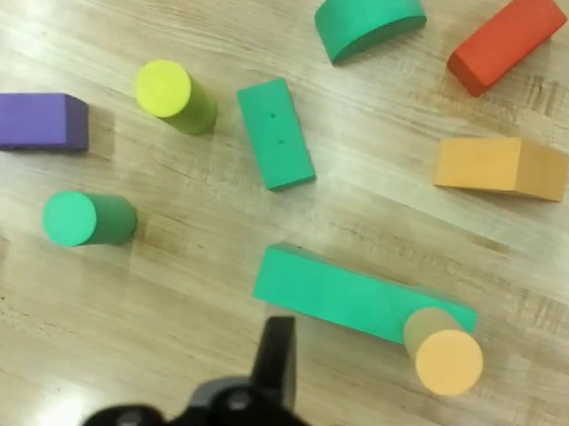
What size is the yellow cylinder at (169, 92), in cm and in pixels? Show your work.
True size ≈ 6.3 cm
Opposite edges: (138, 75), (215, 117)
Apparent size = √((215 − 138)² + (117 − 75)²) = 88 px
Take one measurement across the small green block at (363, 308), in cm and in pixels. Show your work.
True size ≈ 3.8 cm
Opposite edges: (356, 330), (374, 276)
Apparent size = √((374 − 356)² + (330 − 276)²) = 57 px
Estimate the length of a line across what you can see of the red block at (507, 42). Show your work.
True size ≈ 3.6 cm
Opposite edges: (488, 20), (521, 59)
Apparent size = √((521 − 488)² + (59 − 20)²) = 51 px
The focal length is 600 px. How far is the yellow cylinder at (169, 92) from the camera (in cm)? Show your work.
Depth = focal length × true size ÷ apparent size = 600 × 6.3 ÷ 88 = 43.0 cm
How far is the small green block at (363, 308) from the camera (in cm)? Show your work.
Depth = focal length × true size ÷ apparent size = 600 × 3.8 ÷ 57 = 40.0 cm
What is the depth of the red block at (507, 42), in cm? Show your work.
Depth = focal length × true size ÷ apparent size = 600 × 3.6 ÷ 51 = 42.4 cm
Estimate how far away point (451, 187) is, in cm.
46.9
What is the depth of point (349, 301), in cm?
40.4
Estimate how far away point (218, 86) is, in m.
0.47
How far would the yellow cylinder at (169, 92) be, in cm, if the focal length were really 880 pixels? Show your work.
Depth = focal length × true size ÷ apparent size = 880 × 6.3 ÷ 88 = 63.0 cm
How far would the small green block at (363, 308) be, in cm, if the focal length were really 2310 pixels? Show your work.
Depth = focal length × true size ÷ apparent size = 2310 × 3.8 ÷ 57 = 154.0 cm
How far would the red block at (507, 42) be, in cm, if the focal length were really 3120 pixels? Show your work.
Depth = focal length × true size ÷ apparent size = 3120 × 3.6 ÷ 51 = 220.2 cm
